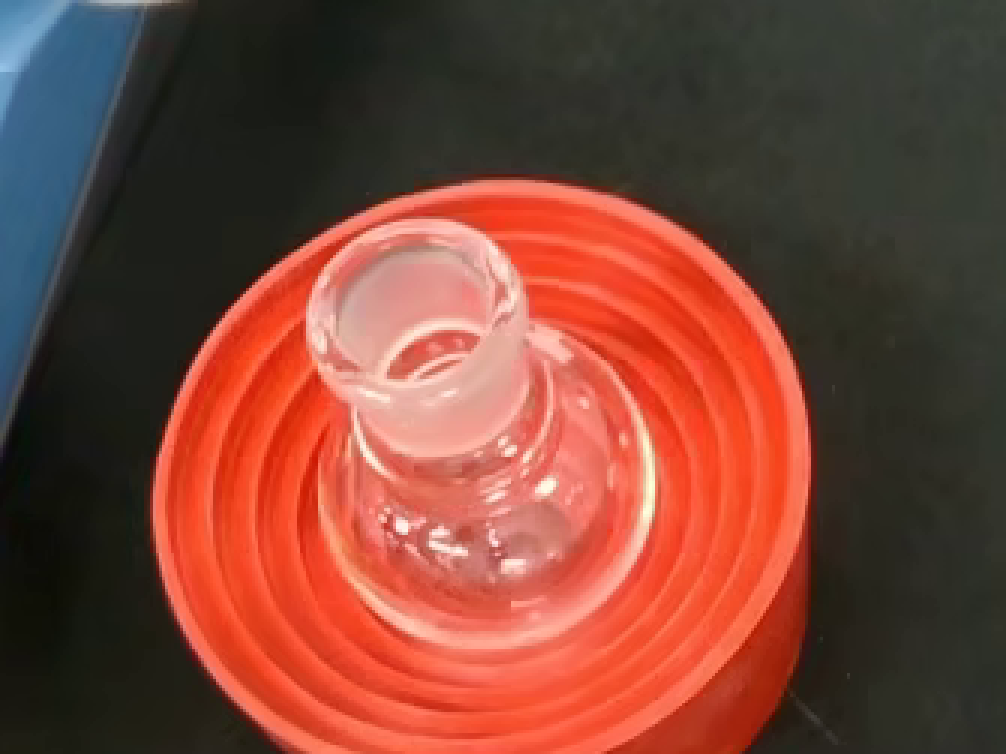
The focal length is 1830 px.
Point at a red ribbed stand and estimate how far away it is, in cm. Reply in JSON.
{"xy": [554, 749], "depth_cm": 24.7}
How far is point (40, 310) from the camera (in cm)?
29.4
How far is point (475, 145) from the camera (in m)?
0.347
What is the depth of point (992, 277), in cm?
32.9
